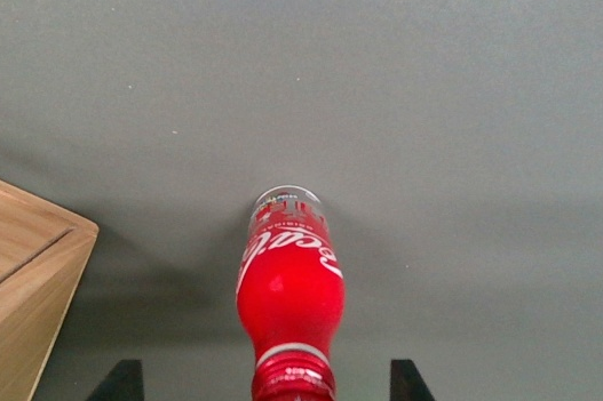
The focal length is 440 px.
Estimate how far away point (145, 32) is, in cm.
26.6
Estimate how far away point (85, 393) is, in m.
0.353
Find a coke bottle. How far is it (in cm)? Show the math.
Pixel: (290, 317)
Edges: (239, 318), (341, 318)
Size in the image = 341 - 239 = 102 px
Real size ≈ 4.4 cm
Distance from the camera = focal length * real size / size in the image = 440 * 4.4 / 102 = 19.0 cm
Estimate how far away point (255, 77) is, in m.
0.277
